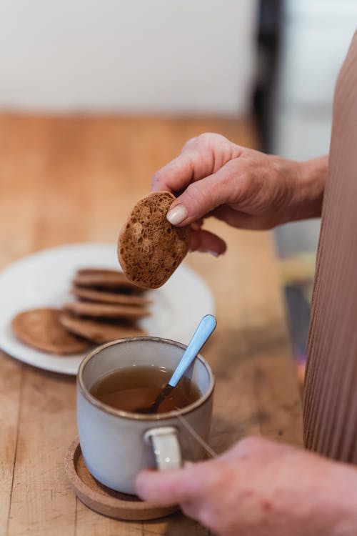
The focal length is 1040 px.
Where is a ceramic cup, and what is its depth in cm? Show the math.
Position in the image: (138, 431)
Edges: (111, 488), (167, 339)
Span in the image = √((167 - 111)² + (488 - 339)²) = 159 px
Physical span ≈ 10.7 cm
Distance = focal length · physical span / span in the image = 1040 · 10.7 / 159 = 70.0 cm
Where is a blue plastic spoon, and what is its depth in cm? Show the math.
Position in the image: (184, 360)
Edges: (149, 412), (213, 316)
Span in the image = √((213 - 149)² + (412 - 316)²) = 115 px
Physical span ≈ 8.4 cm
Distance = focal length · physical span / span in the image = 1040 · 8.4 / 115 = 76.0 cm
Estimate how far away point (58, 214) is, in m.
1.191
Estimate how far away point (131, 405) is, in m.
0.745
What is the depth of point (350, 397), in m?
0.689
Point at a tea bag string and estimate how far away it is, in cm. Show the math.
Position in the image: (195, 435)
Edges: (175, 408), (215, 457)
Span in the image = √((215 - 175)² + (457 - 408)²) = 63 px
Physical span ≈ 4.3 cm
Distance = focal length · physical span / span in the image = 1040 · 4.3 / 63 = 71.0 cm
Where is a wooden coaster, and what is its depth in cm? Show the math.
Position in the image: (107, 494)
Edges: (64, 466), (153, 519)
Span in the image = √((153 - 64)² + (519 - 466)²) = 104 px
Physical span ≈ 7.3 cm
Distance = focal length · physical span / span in the image = 1040 · 7.3 / 104 = 73.0 cm
